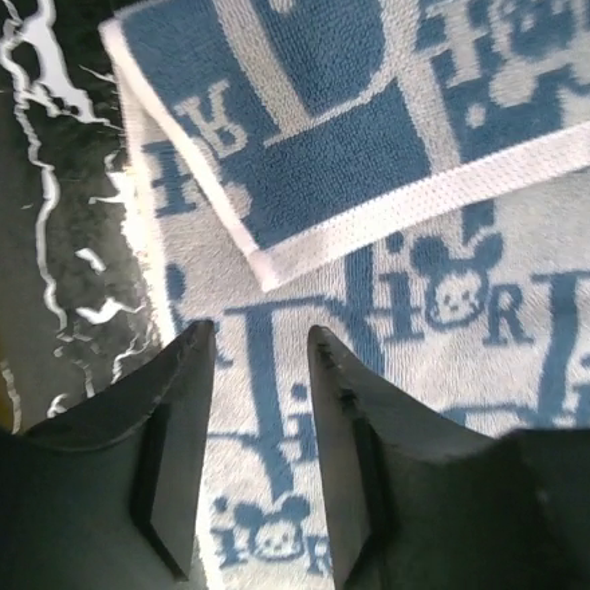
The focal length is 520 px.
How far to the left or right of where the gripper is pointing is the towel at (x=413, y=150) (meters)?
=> right: 0.049 meters
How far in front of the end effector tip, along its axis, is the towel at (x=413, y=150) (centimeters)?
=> 5.9 centimeters
